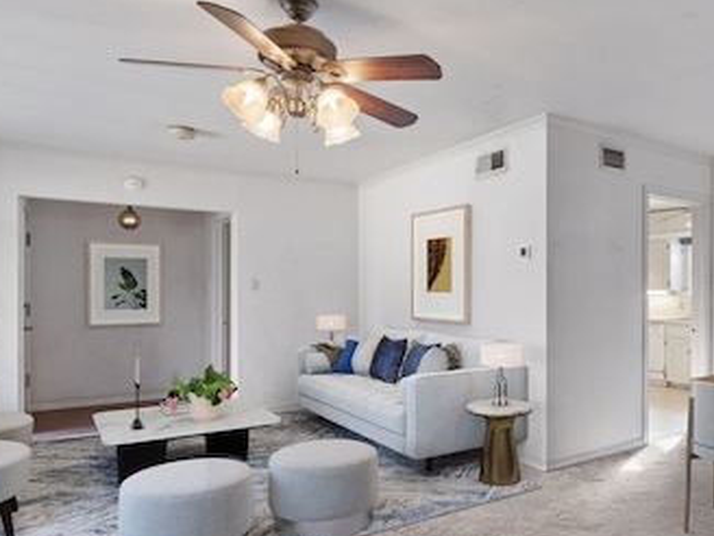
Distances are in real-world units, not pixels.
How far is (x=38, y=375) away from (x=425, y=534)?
5.78 metres

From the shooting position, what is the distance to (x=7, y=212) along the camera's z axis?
609 cm

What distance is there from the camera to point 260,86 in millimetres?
2803

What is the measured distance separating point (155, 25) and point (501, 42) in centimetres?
170

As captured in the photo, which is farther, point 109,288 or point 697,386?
point 109,288

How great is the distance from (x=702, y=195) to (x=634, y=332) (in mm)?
1585

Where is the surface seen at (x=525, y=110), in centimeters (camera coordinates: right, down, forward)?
(123, -113, 428)

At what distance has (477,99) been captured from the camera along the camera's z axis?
409cm

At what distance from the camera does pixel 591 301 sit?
14.8 ft

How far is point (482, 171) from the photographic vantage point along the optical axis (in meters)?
5.09

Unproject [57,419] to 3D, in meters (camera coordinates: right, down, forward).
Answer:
(-2.98, 1.60, 7.06)

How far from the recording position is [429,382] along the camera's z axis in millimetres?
4372

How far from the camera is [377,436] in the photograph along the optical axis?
4810mm

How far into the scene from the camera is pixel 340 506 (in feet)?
10.9

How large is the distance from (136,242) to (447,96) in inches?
202

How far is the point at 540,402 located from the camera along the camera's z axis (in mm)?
4347

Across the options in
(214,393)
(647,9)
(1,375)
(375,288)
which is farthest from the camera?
(375,288)

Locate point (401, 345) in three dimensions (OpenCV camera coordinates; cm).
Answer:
(46, 74, 574)

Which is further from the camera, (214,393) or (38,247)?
(38,247)

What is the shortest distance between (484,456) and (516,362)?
71cm

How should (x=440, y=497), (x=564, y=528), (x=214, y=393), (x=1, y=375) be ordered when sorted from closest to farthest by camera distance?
(x=564, y=528)
(x=440, y=497)
(x=214, y=393)
(x=1, y=375)

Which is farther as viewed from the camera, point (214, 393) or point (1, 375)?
point (1, 375)

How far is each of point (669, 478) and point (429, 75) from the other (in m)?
3.29
